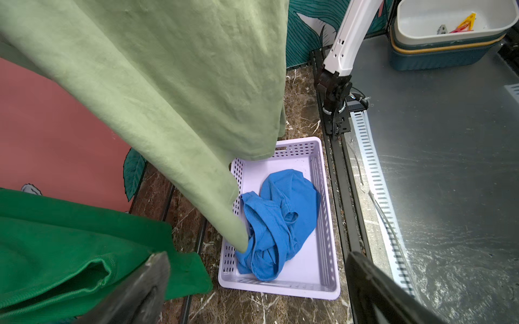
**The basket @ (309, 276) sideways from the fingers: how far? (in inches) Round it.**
5 inches right

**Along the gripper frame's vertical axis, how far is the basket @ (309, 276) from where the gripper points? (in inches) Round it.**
13 inches down

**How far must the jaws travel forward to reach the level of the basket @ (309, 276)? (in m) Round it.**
about 0.20 meters

